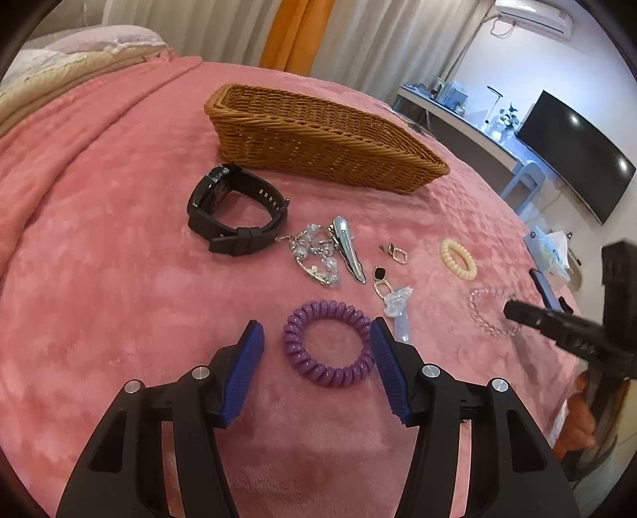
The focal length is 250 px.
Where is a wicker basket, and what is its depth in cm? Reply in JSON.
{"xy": [266, 128], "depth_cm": 17.4}
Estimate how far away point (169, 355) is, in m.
0.095
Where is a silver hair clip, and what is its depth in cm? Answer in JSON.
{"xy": [339, 229], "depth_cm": 18.4}
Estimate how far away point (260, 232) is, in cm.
15.1
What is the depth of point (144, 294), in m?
0.108
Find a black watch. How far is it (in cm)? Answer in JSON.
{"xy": [224, 179], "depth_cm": 14.8}
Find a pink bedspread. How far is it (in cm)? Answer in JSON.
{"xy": [114, 294], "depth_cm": 10.0}
